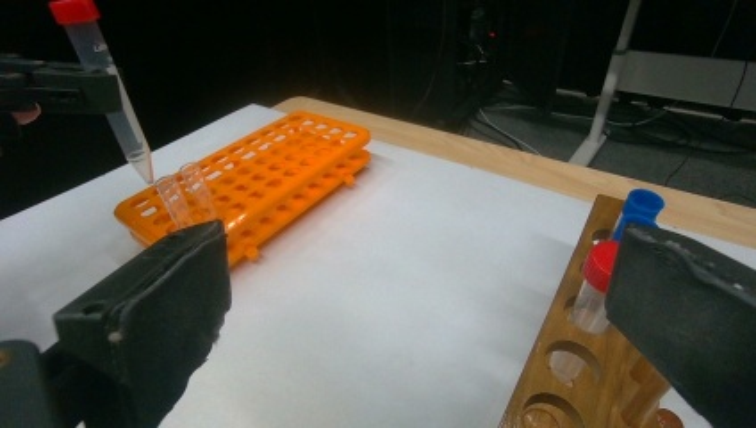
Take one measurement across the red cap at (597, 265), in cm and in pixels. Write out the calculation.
Actual size ≈ 1.9 cm
Edge pixels: (593, 285), (604, 240)
Size in the image = √((604 - 593)² + (285 - 240)²) = 46 px
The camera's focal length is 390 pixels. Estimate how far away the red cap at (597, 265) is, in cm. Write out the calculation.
Distance from the camera = focal length × actual size / size in the image = 390 × 1.9 / 46 = 16.1 cm
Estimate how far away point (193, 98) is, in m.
1.142
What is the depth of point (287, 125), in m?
0.467
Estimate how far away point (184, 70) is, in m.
1.099
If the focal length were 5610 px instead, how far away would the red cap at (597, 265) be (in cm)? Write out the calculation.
Distance from the camera = focal length × actual size / size in the image = 5610 × 1.9 / 46 = 231.7 cm
